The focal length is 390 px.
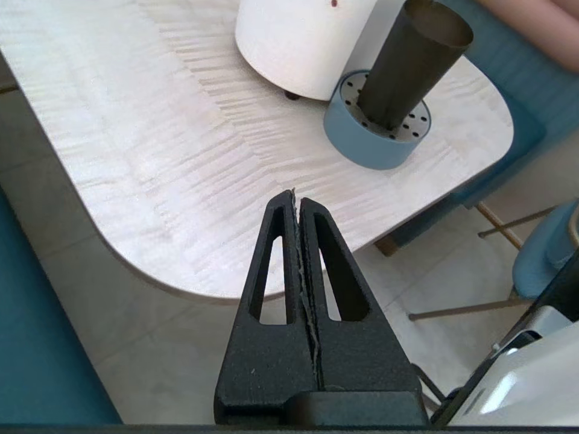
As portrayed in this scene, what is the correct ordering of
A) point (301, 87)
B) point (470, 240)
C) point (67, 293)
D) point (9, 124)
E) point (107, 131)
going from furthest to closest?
point (470, 240)
point (9, 124)
point (67, 293)
point (301, 87)
point (107, 131)

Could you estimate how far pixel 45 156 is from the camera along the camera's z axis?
128.9 cm

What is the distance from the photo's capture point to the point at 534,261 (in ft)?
3.262

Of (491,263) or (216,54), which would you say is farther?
(491,263)

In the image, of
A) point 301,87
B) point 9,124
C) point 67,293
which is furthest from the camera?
point 9,124

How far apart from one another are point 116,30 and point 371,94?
0.338 m

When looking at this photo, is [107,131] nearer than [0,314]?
Yes

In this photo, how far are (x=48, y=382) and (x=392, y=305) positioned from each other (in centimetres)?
104.8

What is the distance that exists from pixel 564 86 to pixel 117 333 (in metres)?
1.444

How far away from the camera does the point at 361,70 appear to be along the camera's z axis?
0.488m

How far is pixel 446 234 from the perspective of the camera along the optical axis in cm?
153.9

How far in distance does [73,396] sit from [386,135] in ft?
1.724

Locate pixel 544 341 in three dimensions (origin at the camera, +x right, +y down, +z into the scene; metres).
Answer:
(0.248, 0.122, 0.400)

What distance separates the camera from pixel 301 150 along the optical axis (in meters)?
0.473

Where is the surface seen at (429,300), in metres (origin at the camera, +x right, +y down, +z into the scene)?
(0.469, 0.282, 1.360)

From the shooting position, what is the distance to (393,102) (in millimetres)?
432

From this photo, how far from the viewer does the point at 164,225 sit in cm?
36.9

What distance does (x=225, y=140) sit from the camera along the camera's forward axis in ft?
1.472

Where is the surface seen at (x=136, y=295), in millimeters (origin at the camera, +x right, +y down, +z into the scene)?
(-445, 226, 1104)

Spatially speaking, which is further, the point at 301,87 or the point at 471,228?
the point at 471,228

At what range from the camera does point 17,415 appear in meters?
0.475

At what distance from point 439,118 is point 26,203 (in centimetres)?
121.1

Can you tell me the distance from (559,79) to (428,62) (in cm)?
106.1
